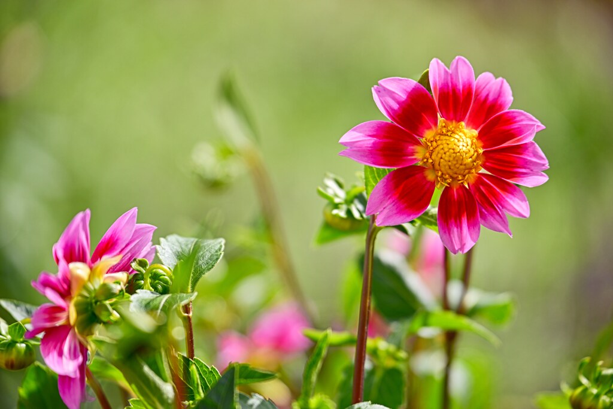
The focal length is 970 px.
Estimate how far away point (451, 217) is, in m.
0.328
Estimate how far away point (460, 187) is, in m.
0.338
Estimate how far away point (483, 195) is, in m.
0.337
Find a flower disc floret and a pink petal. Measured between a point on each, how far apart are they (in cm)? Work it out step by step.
Flower disc floret: pixel (452, 153), depth ≈ 34.0 cm
Pink petal: pixel (381, 145), depth ≈ 33.2 cm
Gap in the image plane ≈ 2.6 cm
Depth gap = 34.0 − 33.2 = 0.8 cm
Distance = √(gap in the image plane² + depth gap²) = √(2.6² + 0.8²) = 2.7 cm
